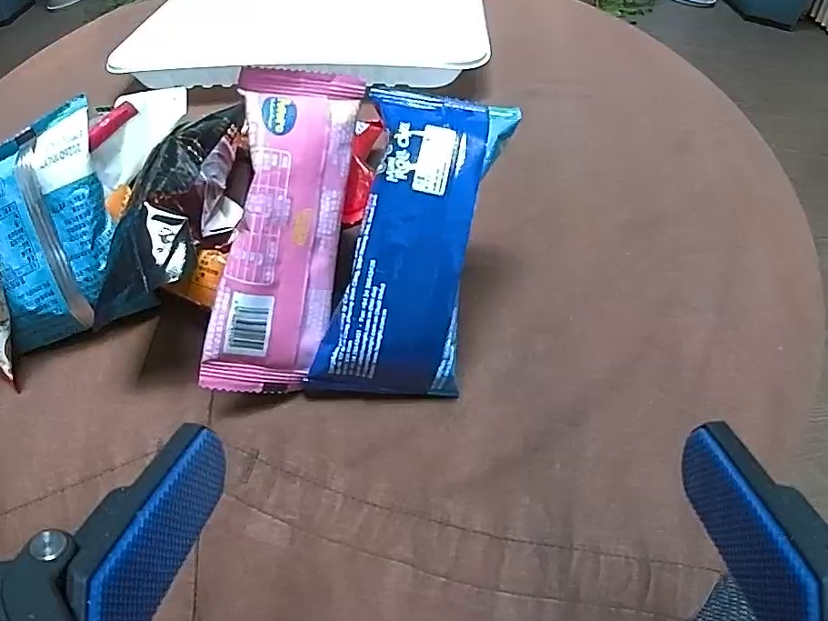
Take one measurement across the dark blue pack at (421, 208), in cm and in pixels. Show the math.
True size ≈ 10.6 cm
Opposite edges: (381, 395), (446, 97)
Size in the image = √((446 − 381)² + (395 − 97)²) = 305 px
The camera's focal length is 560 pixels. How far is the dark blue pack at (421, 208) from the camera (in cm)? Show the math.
Distance = focal length × true size / size in the image = 560 × 10.6 / 305 = 19.5 cm
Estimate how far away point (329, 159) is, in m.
0.183
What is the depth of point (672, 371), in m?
0.211
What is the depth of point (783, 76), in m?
1.473
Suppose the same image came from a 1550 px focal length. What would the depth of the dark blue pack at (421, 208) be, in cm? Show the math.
Distance = focal length × true size / size in the image = 1550 × 10.6 / 305 = 53.9 cm
